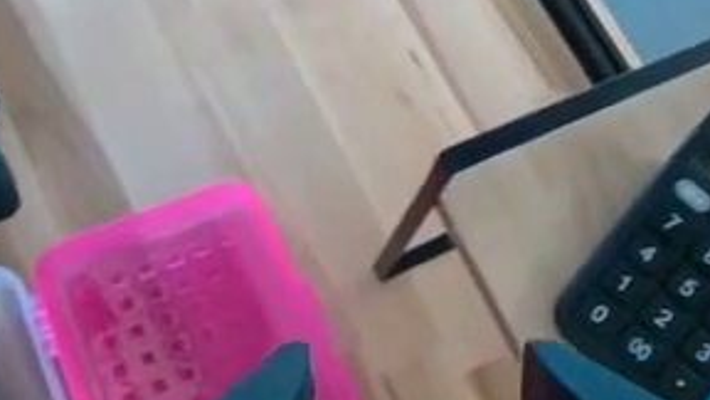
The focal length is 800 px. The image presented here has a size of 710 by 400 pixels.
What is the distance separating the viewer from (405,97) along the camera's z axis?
1.755ft

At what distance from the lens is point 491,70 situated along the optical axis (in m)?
0.55

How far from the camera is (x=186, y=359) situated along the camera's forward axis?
1.480 ft

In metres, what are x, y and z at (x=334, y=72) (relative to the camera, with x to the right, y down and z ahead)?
(-0.014, -0.083, 0.534)

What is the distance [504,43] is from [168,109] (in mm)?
233

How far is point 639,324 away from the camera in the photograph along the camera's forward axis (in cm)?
32.9

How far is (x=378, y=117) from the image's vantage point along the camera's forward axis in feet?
1.73

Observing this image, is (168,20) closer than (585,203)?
No

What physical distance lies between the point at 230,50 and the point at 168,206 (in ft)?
0.40

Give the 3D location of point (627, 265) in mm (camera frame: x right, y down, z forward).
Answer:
(114, 28, 334)

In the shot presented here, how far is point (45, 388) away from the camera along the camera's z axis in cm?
43.1

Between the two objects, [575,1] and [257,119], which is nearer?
[257,119]

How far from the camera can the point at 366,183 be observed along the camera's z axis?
51.0 centimetres

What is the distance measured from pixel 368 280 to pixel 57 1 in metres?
0.27

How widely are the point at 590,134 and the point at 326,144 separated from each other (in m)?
0.19

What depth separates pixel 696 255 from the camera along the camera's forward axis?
33.5 centimetres

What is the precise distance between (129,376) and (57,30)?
0.744 feet

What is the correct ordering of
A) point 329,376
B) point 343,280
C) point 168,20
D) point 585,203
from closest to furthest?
point 585,203 → point 329,376 → point 343,280 → point 168,20

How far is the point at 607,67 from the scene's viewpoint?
0.55m

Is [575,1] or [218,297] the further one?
[575,1]

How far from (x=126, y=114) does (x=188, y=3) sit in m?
0.09

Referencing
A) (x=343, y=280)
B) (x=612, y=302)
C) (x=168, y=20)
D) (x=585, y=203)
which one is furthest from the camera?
(x=168, y=20)

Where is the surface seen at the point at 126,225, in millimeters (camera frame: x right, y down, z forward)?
(-129, 15, 453)
